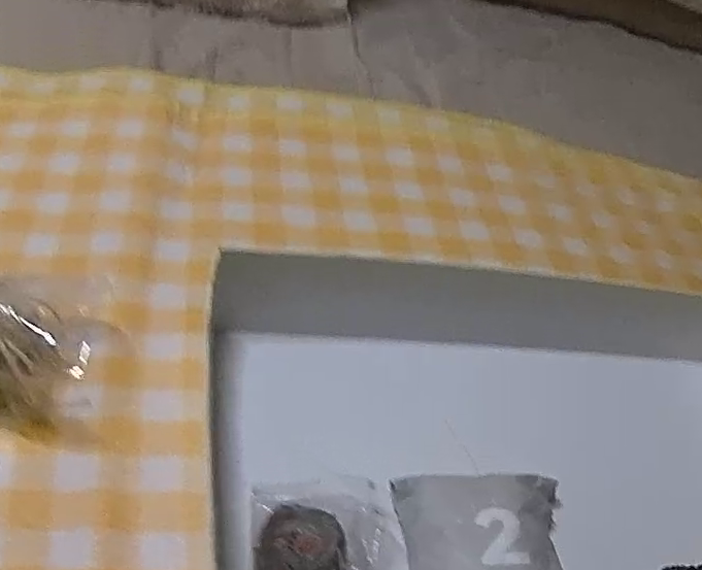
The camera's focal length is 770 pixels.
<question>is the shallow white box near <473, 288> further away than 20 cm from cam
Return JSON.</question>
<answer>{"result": true}</answer>
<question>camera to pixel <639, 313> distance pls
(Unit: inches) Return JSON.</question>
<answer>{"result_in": 16.2}</answer>
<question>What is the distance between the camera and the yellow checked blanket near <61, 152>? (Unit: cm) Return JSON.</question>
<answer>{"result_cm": 46.6}</answer>
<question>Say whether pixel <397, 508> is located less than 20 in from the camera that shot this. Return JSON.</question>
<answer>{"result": true}</answer>
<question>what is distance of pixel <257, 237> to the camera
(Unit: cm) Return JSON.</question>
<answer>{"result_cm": 44.5}</answer>
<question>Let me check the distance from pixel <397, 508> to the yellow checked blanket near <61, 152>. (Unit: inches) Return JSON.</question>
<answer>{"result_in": 12.5}</answer>
